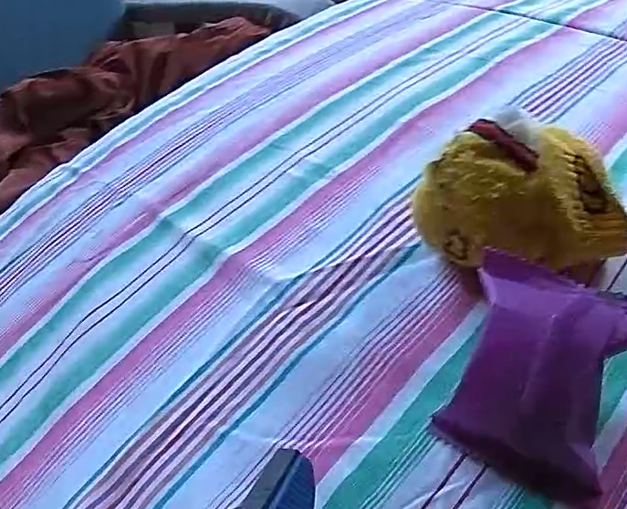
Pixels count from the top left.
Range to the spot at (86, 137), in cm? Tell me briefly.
The camera sees the spot at (86, 137) at a depth of 54.2 cm.
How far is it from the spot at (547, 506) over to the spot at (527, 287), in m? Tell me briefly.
The estimated distance from the spot at (527, 287) to the spot at (547, 506) is 0.064 m.
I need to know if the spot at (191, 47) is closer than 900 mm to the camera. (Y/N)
Y
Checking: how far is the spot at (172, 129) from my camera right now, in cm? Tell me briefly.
Measured from the camera, the spot at (172, 129) is 38.5 cm away.
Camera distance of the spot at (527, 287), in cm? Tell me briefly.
Along the camera's viewing axis, the spot at (527, 287) is 15.0 cm out.
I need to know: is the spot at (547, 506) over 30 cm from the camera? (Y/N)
N
